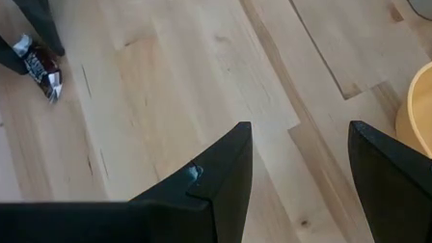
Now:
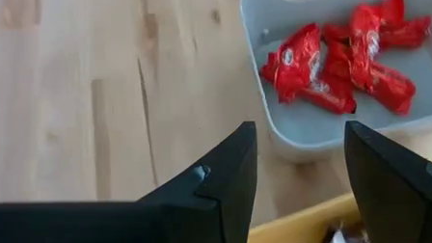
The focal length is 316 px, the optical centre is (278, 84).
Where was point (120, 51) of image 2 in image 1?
out of view
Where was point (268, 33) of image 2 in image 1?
out of view
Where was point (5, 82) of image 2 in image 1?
[158, 0]
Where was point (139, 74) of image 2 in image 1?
out of view
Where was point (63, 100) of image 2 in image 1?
[214, 6]
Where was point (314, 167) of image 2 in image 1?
out of view
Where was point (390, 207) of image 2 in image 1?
on the gripper
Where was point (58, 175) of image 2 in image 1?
[236, 65]
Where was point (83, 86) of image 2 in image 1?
out of view
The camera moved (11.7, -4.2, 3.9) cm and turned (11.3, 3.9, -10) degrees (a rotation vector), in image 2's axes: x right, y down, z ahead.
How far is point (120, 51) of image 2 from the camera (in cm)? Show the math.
Same point in image 1: out of view, so can't triangulate
Estimated depth ≈ 30.5 cm
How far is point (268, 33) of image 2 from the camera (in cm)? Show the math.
Same point in image 1: out of view, so can't triangulate
Estimated depth ≈ 30.0 cm
